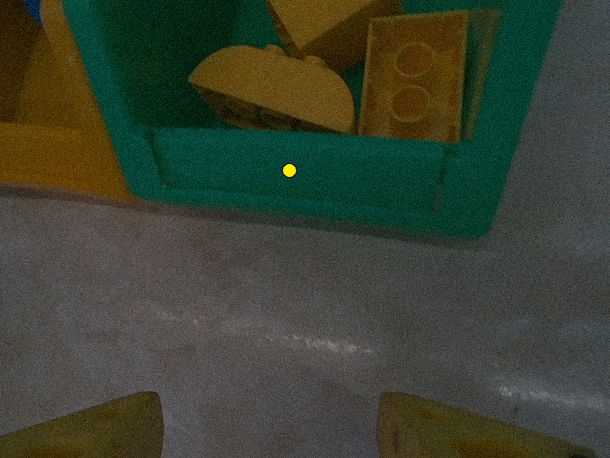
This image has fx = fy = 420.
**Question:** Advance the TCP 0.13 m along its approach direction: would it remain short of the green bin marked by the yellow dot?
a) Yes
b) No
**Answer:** b)

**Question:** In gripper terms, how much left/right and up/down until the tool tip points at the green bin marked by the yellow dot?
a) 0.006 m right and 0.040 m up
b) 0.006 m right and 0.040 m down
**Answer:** a)

